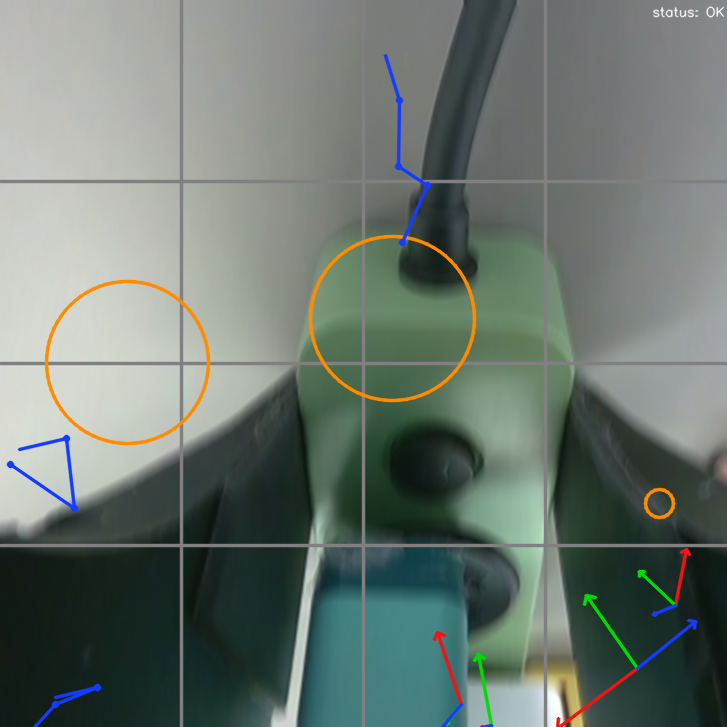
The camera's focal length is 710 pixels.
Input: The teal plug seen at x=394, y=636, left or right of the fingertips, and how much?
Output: 0.6 cm left
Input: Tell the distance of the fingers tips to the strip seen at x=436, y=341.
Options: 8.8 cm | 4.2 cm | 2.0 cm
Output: 4.2 cm
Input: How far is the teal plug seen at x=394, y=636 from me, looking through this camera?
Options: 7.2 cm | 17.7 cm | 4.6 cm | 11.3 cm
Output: 11.3 cm
